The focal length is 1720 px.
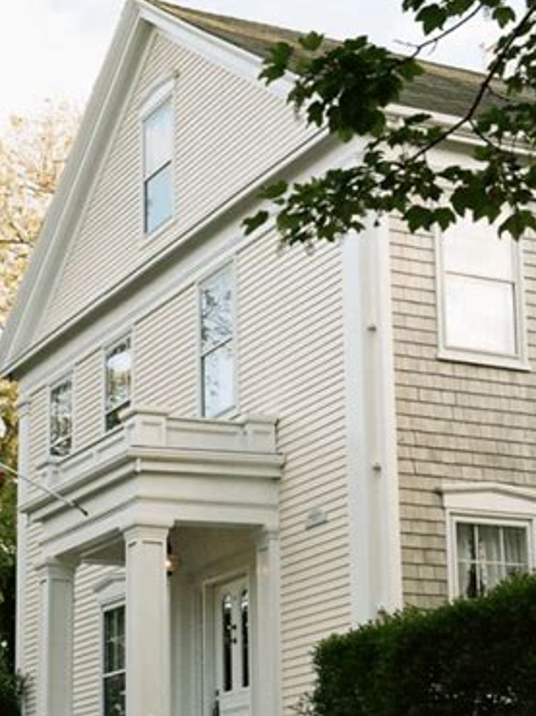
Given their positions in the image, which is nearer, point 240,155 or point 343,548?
point 343,548

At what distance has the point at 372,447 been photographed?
52.6 ft

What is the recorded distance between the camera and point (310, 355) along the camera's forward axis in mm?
17305

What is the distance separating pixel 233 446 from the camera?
17.4 meters

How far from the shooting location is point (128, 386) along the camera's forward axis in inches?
852

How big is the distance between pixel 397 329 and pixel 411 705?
4.65 meters

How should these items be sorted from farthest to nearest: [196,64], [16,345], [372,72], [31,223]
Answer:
[31,223], [16,345], [196,64], [372,72]

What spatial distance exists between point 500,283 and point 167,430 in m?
3.72

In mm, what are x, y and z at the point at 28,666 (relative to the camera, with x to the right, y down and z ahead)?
(-3318, 4268, 23701)

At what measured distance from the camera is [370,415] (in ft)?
53.0

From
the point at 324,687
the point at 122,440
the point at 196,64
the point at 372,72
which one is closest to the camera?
the point at 372,72

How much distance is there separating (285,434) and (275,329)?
1.22m

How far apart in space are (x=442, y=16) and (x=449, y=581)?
25.5 feet

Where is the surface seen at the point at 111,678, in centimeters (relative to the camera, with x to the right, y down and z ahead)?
(-190, 388, 2078)

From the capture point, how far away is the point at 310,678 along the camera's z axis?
16464 mm

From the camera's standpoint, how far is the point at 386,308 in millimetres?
16531

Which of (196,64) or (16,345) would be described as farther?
(16,345)

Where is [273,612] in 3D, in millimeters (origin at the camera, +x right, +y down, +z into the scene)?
(58, 2550, 17206)

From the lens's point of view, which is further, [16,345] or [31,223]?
[31,223]

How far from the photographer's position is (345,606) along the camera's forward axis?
16042mm

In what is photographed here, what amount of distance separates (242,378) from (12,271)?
1894cm

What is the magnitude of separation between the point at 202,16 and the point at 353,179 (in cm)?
1243

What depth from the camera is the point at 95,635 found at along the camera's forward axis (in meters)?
21.5
